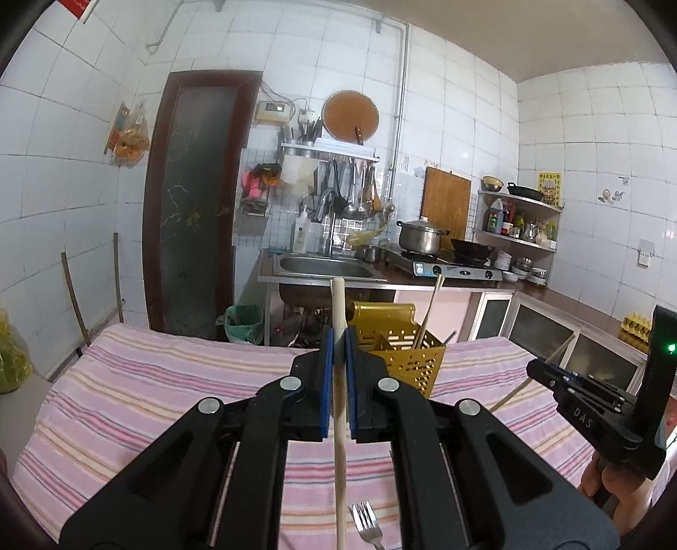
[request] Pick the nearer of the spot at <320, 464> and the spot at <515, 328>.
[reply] the spot at <320, 464>
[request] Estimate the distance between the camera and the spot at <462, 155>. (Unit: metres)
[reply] 1.74 m
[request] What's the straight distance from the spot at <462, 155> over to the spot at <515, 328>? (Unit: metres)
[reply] 1.33 m
